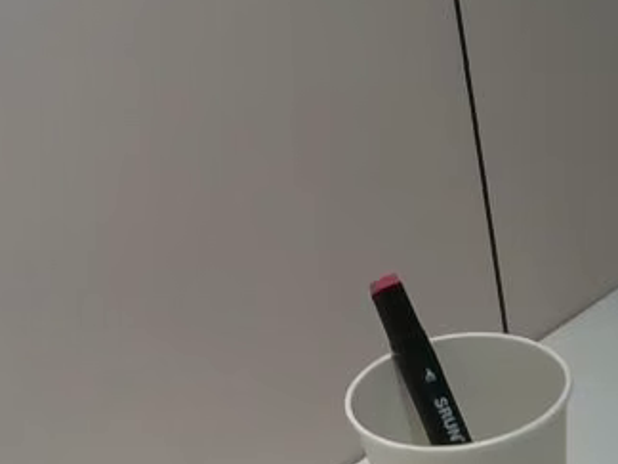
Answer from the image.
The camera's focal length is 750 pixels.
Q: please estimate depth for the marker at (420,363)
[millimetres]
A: Approximately 325 mm.
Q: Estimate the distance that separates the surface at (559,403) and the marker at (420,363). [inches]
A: I get 2.6 in.
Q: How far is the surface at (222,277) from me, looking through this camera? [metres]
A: Looks like 0.392 m.
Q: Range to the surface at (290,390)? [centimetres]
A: I'd estimate 42.8 cm.
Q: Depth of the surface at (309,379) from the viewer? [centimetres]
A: It's about 43.6 cm away.
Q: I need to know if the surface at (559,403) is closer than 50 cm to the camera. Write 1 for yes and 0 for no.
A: 1
